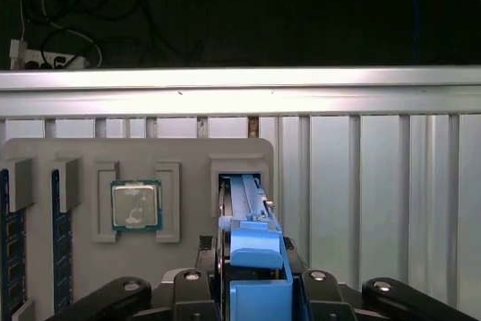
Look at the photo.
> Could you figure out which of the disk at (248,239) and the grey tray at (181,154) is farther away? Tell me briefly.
The grey tray, I'd say.
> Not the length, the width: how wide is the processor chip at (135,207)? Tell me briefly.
Close to 3.6 cm.
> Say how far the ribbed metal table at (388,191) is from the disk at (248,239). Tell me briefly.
Around 20.0 cm, point to point.
